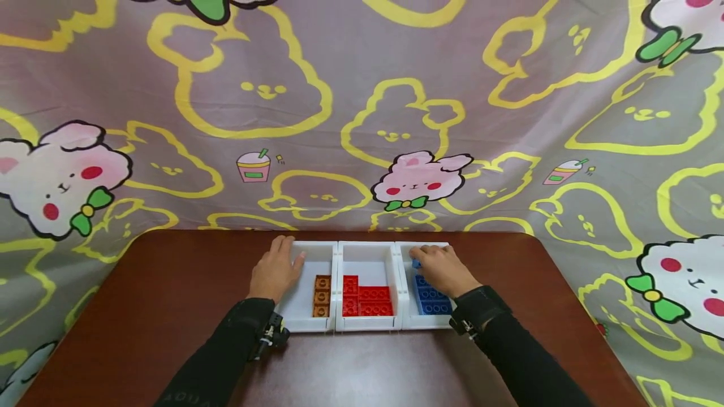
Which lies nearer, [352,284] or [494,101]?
[494,101]

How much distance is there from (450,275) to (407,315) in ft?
0.399

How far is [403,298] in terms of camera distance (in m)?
0.493

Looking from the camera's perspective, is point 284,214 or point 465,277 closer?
point 465,277

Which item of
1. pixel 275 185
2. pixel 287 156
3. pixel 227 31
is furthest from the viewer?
pixel 275 185

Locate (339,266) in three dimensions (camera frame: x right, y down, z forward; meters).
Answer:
(-0.054, 0.135, 0.528)

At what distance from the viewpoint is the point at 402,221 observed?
0.681 meters

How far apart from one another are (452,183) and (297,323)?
0.432 meters

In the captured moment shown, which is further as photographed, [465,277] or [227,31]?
[465,277]

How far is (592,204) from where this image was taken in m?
0.561

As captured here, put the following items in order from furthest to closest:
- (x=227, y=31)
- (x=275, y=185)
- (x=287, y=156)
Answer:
1. (x=275, y=185)
2. (x=287, y=156)
3. (x=227, y=31)

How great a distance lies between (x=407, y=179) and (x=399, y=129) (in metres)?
0.138

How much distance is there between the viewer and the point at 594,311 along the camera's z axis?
0.581 meters

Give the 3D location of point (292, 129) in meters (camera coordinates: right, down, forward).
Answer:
(-0.116, -0.128, 0.420)

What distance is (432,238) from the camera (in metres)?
0.773

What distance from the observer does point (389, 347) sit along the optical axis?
49.6 cm

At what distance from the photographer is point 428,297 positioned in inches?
21.75

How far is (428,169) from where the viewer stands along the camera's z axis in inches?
20.94

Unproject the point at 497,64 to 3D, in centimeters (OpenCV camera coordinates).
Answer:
(17.7, -20.9, 36.6)

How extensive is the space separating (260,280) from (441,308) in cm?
34.8

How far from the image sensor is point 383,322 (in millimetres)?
495

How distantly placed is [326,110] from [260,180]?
20.0cm

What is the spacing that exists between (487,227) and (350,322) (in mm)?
458
